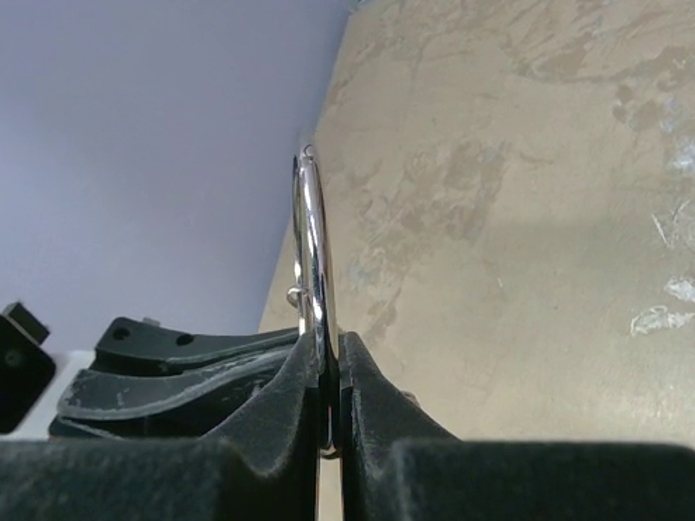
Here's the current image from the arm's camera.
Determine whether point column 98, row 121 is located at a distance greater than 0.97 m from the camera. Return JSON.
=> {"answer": false}
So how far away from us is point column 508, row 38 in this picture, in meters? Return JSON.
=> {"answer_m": 0.46}
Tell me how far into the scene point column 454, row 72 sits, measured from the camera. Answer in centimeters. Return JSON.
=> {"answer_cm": 51}
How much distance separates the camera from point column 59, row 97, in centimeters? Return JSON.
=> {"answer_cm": 66}
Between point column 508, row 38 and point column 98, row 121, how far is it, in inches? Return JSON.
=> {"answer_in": 19}
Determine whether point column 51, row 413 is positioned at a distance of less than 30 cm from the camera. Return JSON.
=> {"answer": true}
